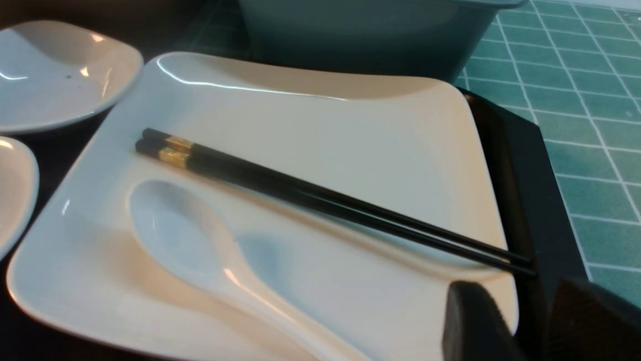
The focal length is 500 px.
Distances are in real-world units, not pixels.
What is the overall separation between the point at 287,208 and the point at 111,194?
10.1 centimetres

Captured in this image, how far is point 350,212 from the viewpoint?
28.0 cm

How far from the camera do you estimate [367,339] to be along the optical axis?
233 millimetres

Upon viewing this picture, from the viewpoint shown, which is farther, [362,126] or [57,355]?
[362,126]

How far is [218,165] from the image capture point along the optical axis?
12.17 inches

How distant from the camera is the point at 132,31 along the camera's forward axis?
0.407 m

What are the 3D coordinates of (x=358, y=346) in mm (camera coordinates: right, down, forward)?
(17, 77, 230)

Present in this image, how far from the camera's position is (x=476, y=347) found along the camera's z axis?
3.28 inches

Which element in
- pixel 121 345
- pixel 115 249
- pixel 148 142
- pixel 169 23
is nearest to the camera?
pixel 121 345

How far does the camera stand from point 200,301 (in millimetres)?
245

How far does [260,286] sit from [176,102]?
6.71 inches

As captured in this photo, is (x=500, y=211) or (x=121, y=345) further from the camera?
(x=500, y=211)

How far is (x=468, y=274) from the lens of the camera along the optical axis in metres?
0.258

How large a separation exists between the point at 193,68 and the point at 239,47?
0.082m

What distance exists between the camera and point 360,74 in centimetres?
37.8

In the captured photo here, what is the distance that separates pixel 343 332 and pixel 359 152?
5.31 inches

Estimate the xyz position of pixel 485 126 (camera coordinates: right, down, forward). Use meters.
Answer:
(0.115, -0.038, 0.348)

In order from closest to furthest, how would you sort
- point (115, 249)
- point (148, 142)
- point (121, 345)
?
point (121, 345)
point (115, 249)
point (148, 142)

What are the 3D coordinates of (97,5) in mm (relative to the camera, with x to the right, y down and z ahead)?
(-170, -133, 391)

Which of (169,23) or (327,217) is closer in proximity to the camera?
(327,217)

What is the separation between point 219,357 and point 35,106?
23.0cm

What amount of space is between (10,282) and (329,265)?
14.6 centimetres

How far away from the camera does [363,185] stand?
12.26 inches
